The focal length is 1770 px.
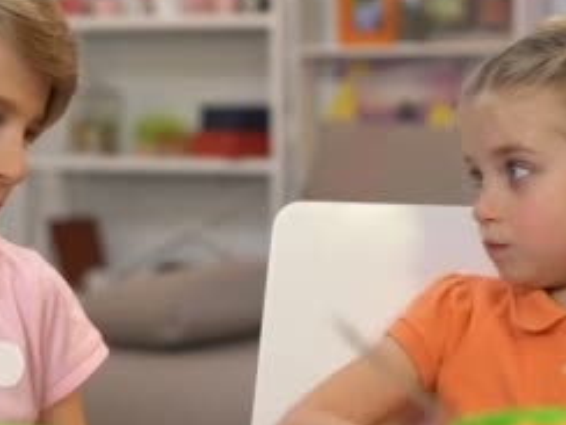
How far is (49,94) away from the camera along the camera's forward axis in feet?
4.83

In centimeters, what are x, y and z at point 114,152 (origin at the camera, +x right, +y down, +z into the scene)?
(-51, -18, 535)

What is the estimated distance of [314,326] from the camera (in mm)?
1434

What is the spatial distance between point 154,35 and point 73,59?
3950 mm

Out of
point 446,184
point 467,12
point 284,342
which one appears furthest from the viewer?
point 467,12

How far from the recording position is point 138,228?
5.40 metres

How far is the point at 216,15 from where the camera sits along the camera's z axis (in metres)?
5.04

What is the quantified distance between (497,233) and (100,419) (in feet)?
7.01

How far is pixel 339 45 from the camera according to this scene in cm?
502

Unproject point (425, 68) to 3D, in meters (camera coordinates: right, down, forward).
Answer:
(0.41, -0.41, 5.04)

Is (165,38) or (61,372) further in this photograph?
(165,38)

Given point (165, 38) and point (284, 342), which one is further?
point (165, 38)

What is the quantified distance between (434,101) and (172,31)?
34.0 inches

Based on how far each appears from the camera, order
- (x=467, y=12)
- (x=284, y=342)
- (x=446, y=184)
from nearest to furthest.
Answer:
(x=284, y=342), (x=446, y=184), (x=467, y=12)

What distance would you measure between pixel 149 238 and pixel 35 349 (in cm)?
393

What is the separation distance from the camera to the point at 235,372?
3438 millimetres

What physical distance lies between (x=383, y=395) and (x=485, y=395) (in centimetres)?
12

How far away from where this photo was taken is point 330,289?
1454 millimetres

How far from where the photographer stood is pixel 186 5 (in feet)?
16.9

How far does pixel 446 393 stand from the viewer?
1.49 meters

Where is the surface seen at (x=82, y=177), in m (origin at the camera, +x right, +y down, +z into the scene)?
(-0.62, -0.11, 5.44)

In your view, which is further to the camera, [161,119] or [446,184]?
[161,119]

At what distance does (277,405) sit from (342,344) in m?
0.07
